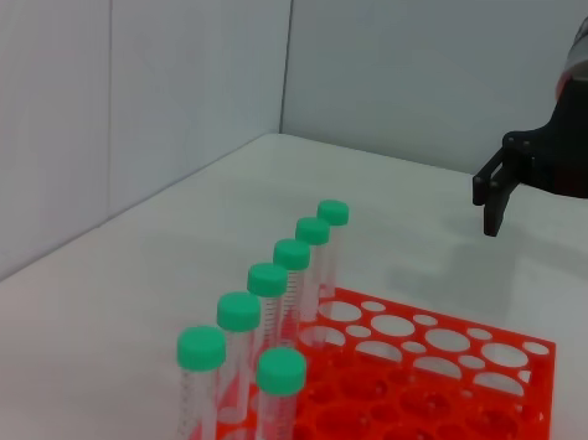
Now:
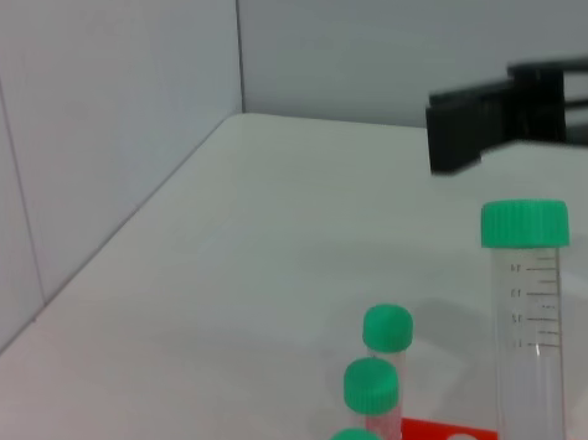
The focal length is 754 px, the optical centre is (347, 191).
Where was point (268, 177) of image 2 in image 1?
[287, 175]
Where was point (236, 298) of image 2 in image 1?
[245, 237]
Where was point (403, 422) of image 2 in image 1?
[336, 289]
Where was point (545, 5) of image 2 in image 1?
[522, 76]
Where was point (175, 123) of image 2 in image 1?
[223, 122]
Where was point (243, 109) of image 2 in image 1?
[280, 130]
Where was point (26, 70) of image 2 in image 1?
[130, 47]
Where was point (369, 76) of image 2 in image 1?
[381, 116]
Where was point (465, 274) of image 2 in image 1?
[419, 251]
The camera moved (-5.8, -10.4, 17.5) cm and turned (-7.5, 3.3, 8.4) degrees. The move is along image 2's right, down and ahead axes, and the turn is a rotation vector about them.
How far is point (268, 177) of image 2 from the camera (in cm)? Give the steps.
In image 1: (287, 175)
Lens distortion: small
Without the rotation = (287, 175) rotated by (7.5, -3.3, -8.4) degrees = (233, 88)
Disparity in y = 88 - 177 = -89 px
Pixels from centre = 88 - 191 = -103 px
Depth = (focal length × move down - pixels from centre × move ahead) / disparity = (754 × (-10.4) - (-103) × 17.5) / (-89) = (-7841.6 - (-1802.5)) / (-89) = -6039.1 / (-89) = 67.9 cm
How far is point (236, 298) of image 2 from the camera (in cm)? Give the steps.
In image 1: (245, 237)
Lens distortion: small
Without the rotation = (245, 237) rotated by (7.5, -3.3, -8.4) degrees = (201, 156)
Disparity in y = 156 - 298 = -142 px
Pixels from centre = 156 - 191 = -35 px
Depth = (focal length × move down - pixels from centre × move ahead) / disparity = (754 × (-10.4) - (-35) × 17.5) / (-142) = (-7841.6 - (-612.5)) / (-142) = -7229.1 / (-142) = 50.9 cm
